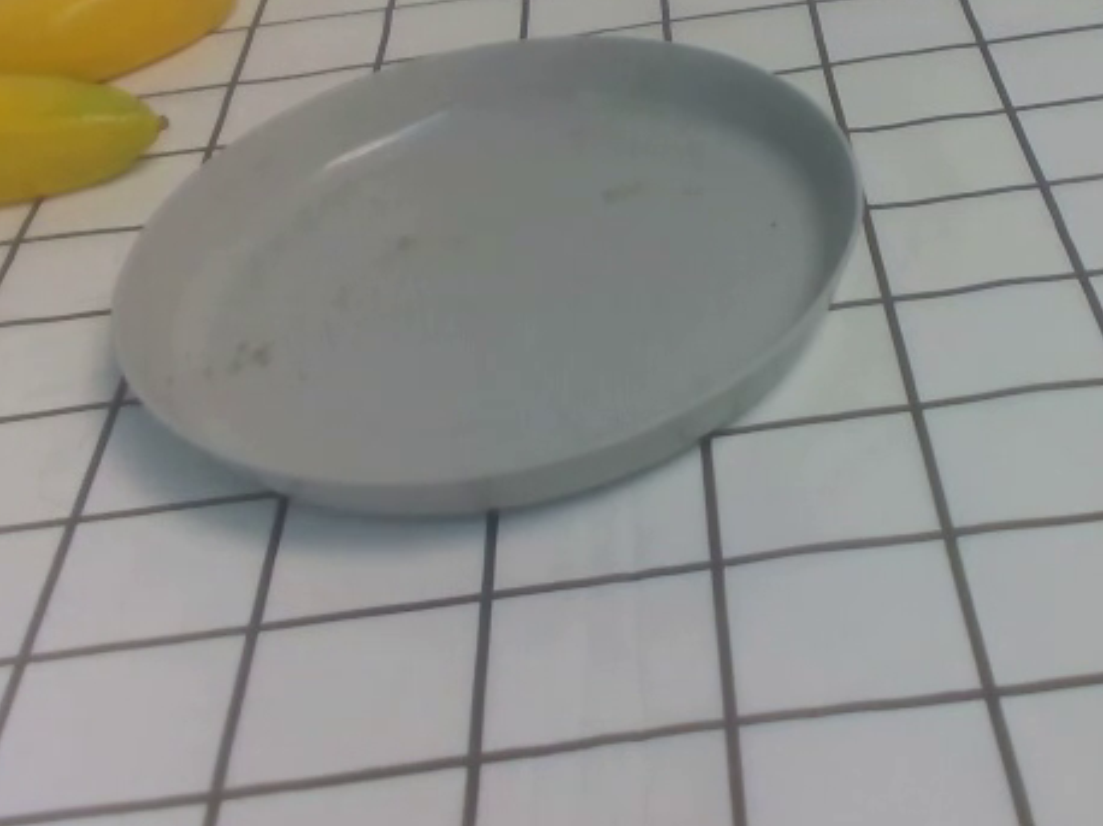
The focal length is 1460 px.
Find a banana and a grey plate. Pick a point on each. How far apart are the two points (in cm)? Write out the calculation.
Banana: at (107, 15), depth ≈ 48.1 cm
Grey plate: at (482, 280), depth ≈ 38.8 cm
Difference in the image plane ≈ 16.7 cm
Depth difference = 48.1 − 38.8 = 9.3 cm
Straight-line distance = √(difference in the image plane² + depth difference²) = √(16.7² + 9.3²) = 19.1 cm
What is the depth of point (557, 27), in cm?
49.9
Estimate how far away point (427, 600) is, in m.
0.307
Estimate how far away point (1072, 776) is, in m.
0.259
